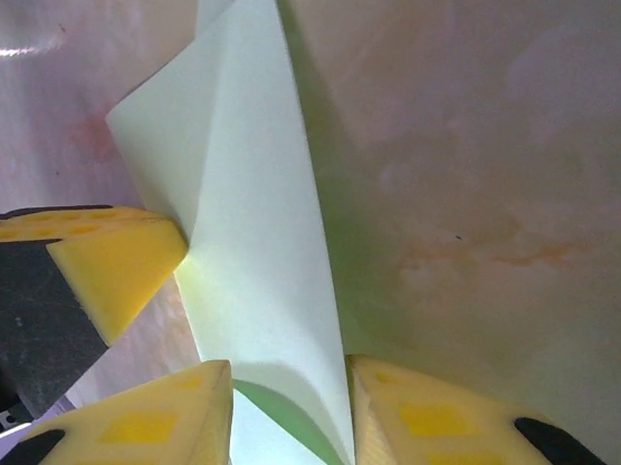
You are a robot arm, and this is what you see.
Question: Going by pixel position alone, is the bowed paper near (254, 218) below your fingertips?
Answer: no

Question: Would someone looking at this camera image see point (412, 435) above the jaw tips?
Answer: no

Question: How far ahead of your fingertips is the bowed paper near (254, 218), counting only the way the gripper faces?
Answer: 1.3 inches

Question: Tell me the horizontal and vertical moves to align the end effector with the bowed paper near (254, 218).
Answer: left by 0.3 inches and up by 0.9 inches

